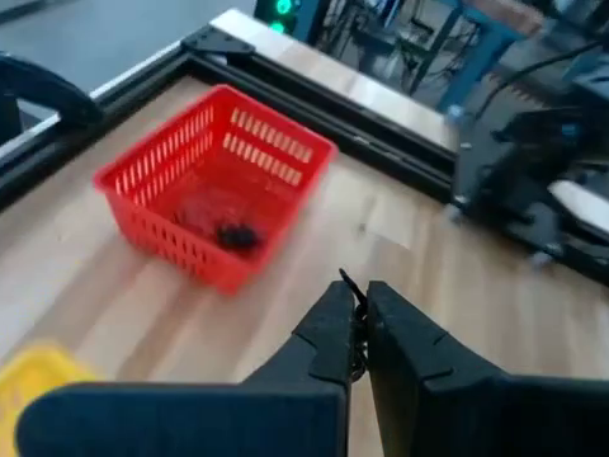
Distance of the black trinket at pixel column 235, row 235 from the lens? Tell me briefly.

Approximately 320 millimeters.

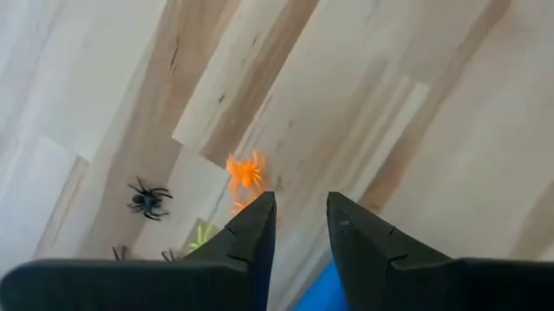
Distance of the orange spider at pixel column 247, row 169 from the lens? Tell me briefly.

Approximately 190 millimeters.

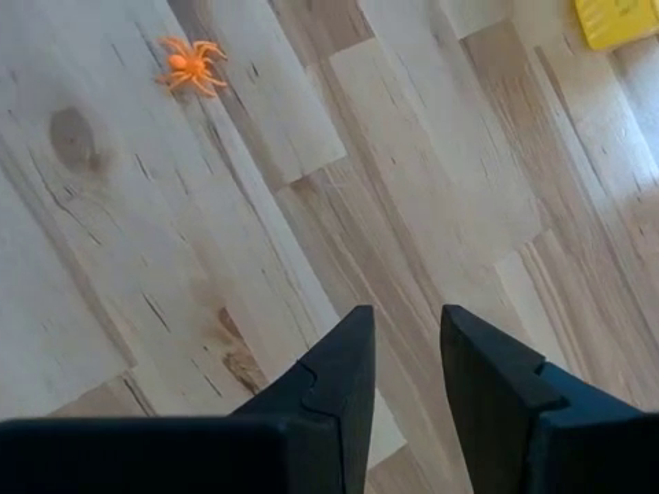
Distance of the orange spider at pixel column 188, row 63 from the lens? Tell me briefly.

Approximately 215 millimeters.

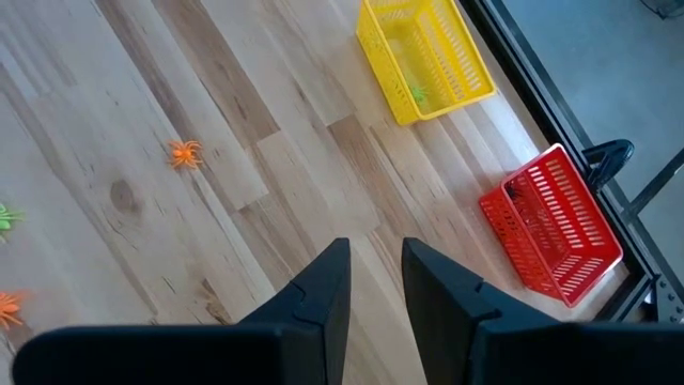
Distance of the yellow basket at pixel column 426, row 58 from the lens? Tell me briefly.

Approximately 434 millimeters.

